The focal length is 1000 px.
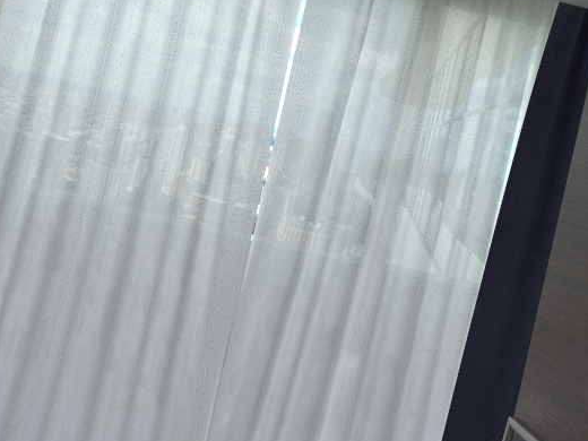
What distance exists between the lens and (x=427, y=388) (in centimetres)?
396

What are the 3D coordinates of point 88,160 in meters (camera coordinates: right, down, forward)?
(-0.76, -0.23, 3.69)

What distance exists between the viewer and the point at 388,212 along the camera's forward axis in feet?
12.8

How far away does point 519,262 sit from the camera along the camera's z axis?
3.96 meters

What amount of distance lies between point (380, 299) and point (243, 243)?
22.5 inches

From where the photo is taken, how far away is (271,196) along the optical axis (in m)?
3.80

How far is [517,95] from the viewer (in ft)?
12.7

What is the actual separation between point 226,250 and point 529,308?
119cm

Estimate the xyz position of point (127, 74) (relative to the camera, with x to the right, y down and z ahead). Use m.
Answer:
(-0.62, -0.55, 3.68)

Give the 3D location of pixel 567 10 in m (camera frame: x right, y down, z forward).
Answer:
(1.06, -0.82, 3.87)

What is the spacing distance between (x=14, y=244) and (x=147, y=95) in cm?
75

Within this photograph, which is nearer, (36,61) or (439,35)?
(36,61)

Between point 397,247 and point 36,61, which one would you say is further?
point 397,247

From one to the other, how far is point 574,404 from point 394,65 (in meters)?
1.76

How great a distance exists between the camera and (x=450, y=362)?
13.1 ft

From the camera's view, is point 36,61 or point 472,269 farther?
point 472,269

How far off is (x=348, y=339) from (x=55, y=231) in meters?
1.19

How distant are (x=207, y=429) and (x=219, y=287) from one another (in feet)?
1.77

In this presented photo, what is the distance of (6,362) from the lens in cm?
378

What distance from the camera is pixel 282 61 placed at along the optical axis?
3753mm

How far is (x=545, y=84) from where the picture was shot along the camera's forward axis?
388cm
